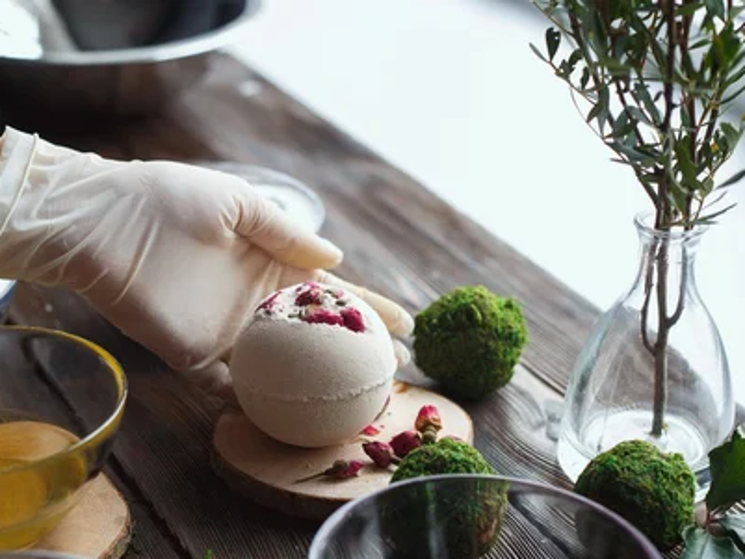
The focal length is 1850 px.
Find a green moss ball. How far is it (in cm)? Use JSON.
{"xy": [443, 509], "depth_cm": 70.9}
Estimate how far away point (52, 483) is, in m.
0.723
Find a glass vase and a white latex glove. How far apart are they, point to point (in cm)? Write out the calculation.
Glass vase: at (651, 366), depth: about 77.0 cm
White latex glove: at (149, 249), depth: about 84.0 cm
Gap across the image: about 22.1 cm
Depth gap = 84.0 - 77.0 = 7.0 cm
Straight-line distance = sqrt(gap across the image^2 + depth gap^2) = sqrt(22.1^2 + 7.0^2) = 23.2 cm
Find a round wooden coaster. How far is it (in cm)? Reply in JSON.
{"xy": [69, 535], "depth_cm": 75.2}
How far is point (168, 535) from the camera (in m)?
0.769
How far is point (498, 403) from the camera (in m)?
0.847
